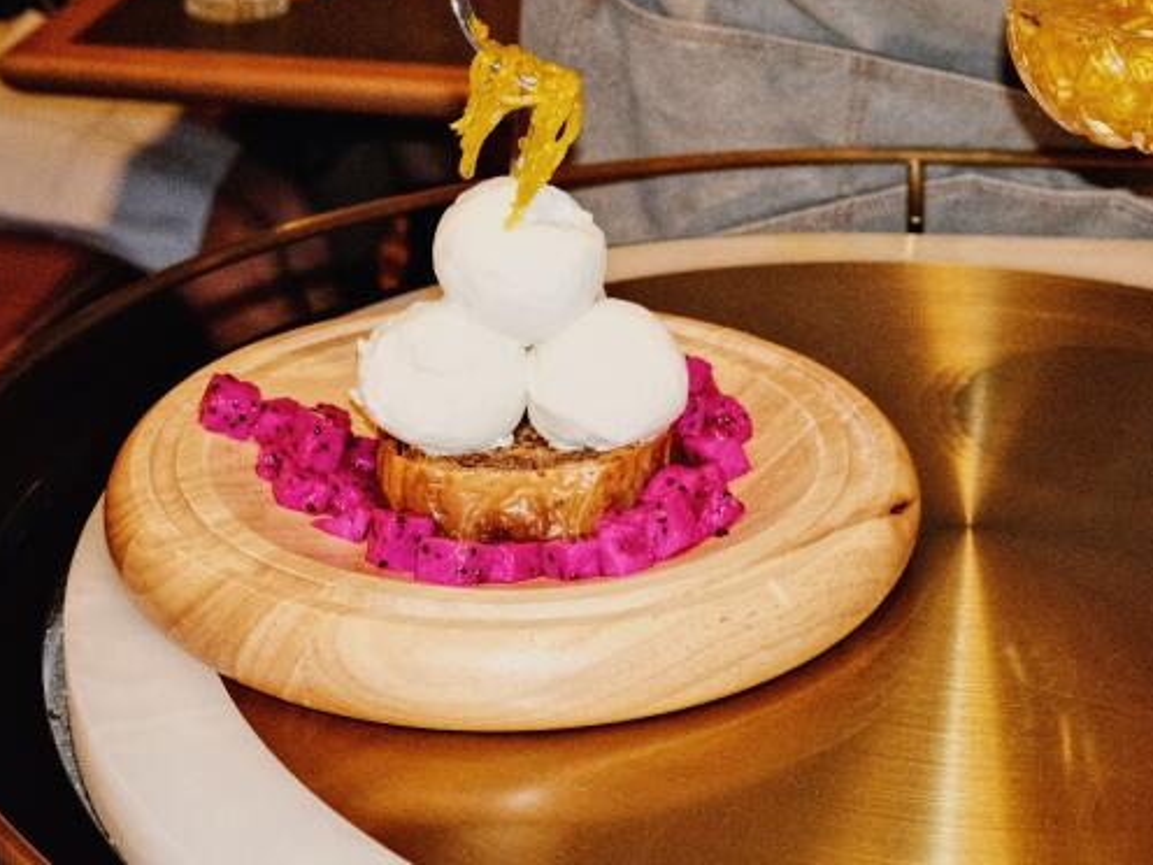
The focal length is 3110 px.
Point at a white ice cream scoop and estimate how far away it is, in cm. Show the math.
Position in the image: (442, 380)
Endpoints: (361, 349), (524, 408)
Apparent size = √((524 - 361)² + (408 - 349)²) = 173 px
Actual size ≈ 5.8 cm
Depth = focal length · actual size / apparent size = 3110 · 5.8 / 173 = 104.3 cm
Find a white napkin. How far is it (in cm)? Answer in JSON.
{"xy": [68, 168], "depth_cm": 203.9}
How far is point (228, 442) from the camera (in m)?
1.065
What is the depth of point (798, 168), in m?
1.337
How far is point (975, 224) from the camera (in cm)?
134.7
